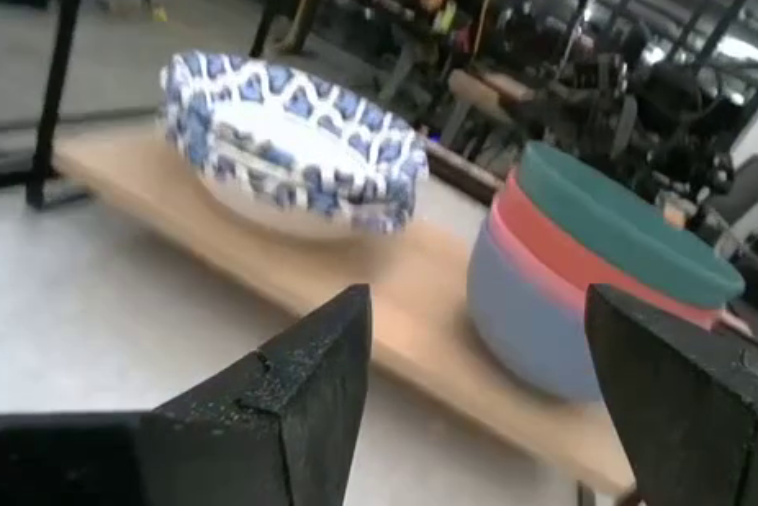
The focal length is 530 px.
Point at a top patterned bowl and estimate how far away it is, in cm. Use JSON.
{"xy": [323, 144], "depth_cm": 42.7}
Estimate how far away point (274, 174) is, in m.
0.308
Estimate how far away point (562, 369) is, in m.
0.303
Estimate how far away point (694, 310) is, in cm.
28.0
